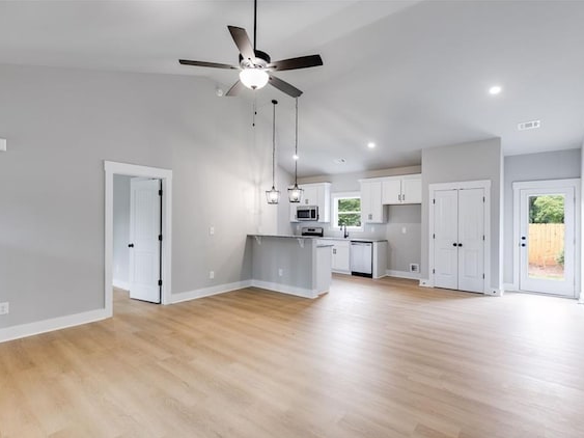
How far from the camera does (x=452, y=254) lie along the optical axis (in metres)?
6.13

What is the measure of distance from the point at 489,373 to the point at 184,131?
5222 millimetres

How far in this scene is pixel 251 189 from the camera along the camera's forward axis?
6.45 metres

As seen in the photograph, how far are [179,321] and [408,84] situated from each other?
4771 mm

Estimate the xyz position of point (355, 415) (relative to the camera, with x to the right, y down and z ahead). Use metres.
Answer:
(0.43, 1.35, 2.10)

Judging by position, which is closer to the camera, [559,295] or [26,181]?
[26,181]

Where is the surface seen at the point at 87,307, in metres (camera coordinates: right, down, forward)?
(-2.68, 1.16, 4.08)

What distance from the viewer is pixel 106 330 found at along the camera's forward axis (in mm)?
3784

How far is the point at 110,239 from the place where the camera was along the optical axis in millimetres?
4292

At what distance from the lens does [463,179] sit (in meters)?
5.99

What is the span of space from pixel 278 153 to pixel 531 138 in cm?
530

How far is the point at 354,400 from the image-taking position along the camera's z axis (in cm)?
228

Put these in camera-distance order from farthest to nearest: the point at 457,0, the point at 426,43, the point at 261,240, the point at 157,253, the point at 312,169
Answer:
the point at 312,169 > the point at 261,240 > the point at 157,253 > the point at 426,43 > the point at 457,0

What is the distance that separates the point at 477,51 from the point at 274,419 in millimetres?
4527

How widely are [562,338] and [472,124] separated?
3507 mm

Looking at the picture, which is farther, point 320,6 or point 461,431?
point 320,6

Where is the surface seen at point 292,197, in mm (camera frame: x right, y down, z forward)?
(1, -402, 5842)

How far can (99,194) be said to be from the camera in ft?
13.7

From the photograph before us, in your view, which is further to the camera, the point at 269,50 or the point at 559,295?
the point at 559,295

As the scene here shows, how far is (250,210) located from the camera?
642cm

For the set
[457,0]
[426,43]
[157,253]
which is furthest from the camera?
[157,253]

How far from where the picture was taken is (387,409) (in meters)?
2.16

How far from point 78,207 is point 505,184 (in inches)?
294
